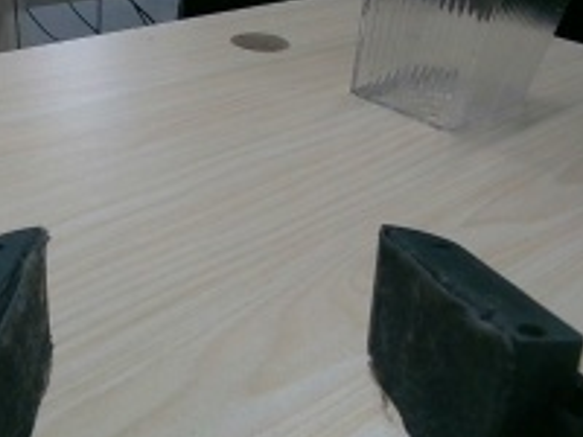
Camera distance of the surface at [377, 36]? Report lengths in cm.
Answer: 43 centimetres
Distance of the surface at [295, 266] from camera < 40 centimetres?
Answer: Yes
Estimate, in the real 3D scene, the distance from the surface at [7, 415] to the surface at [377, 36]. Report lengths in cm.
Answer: 39 centimetres
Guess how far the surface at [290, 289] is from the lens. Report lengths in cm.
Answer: 26 centimetres
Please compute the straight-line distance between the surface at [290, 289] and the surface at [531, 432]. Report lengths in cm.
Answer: 19 centimetres
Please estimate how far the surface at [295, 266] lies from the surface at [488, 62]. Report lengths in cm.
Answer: 20 centimetres
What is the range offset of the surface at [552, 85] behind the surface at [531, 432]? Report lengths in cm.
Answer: 44 centimetres
